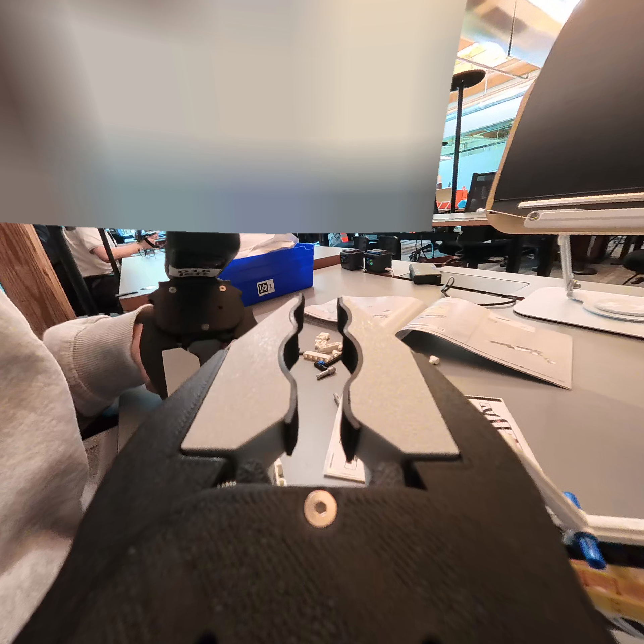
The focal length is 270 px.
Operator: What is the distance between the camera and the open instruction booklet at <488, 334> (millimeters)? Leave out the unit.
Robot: 328
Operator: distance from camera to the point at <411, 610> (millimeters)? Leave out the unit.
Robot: 39
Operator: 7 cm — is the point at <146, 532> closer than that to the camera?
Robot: yes
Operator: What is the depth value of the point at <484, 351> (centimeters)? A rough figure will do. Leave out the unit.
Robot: 30
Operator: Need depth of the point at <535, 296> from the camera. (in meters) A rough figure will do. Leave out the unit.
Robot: 0.46
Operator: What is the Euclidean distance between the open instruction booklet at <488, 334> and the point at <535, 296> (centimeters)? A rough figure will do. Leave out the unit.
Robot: 22
